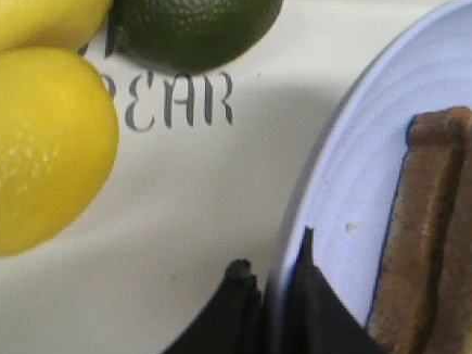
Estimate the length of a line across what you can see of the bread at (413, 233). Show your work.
Physical size ≈ 1.9 cm
Edges: (389, 228), (441, 240)
Size in pixels = sqrt((441 - 389)^2 + (240 - 228)^2) = 53 px
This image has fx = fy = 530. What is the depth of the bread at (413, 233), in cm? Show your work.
Depth = focal length * physical size / size in pixels = 530 * 1.9 / 53 = 19.0 cm
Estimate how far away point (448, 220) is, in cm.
18.1
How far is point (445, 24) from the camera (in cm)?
17.5
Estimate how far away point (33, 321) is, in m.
0.20
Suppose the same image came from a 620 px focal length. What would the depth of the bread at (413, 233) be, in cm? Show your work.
Depth = focal length * physical size / size in pixels = 620 * 1.9 / 53 = 22.2 cm
